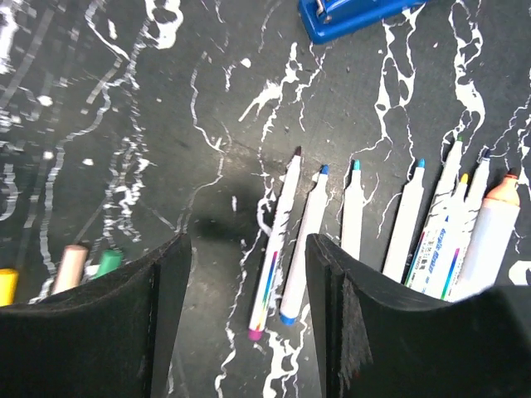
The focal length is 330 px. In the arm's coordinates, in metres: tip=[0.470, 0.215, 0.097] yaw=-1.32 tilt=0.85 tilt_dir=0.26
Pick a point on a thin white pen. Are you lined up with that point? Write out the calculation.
Thin white pen: at (275, 244)
Spot straight below the gripper: (252, 222)
Gap right in the picture ≈ 0.016 m
Gap up in the picture ≈ -0.014 m
Picture right, in the arm's axes = (cos(yaw), sin(yaw)) = (cos(-1.32), sin(-1.32)) = (0.248, -0.969)
Picture up, in the arm's axes = (-sin(yaw), cos(yaw)) = (0.969, 0.248)
Move = gap right × picture right + gap up × picture up = 0.016 × (0.248, -0.969) + (-0.014) × (0.969, 0.248) = (-0.010, -0.019) m
New position = tip + move = (0.470, 0.215) + (-0.010, -0.019) = (0.460, 0.196) m
Length of the move = √((-0.010)² + (-0.019)²) = 0.021 m
Lined up (within 0.02 m)? 0.021 ≥ 0.02, so no
